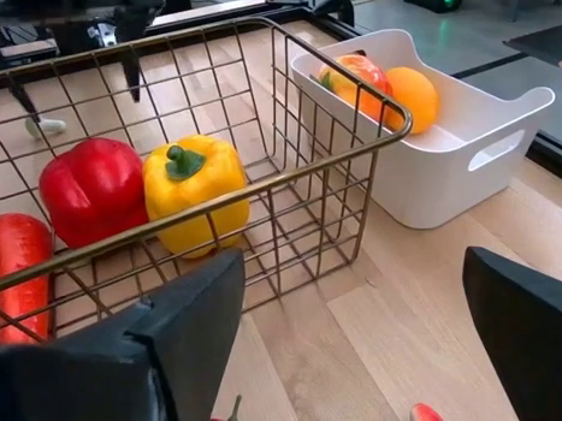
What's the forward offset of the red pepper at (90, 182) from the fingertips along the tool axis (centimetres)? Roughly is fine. 17
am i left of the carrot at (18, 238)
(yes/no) no
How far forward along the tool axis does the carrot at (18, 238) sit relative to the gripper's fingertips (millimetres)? 152
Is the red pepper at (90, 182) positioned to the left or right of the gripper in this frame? left
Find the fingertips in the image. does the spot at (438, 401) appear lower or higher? lower
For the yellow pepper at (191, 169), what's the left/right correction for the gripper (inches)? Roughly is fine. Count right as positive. -4
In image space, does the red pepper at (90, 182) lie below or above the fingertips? above
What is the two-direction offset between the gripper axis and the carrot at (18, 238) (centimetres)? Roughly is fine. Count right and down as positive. [-22, 6]
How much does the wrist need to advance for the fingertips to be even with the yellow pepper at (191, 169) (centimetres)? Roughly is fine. 16
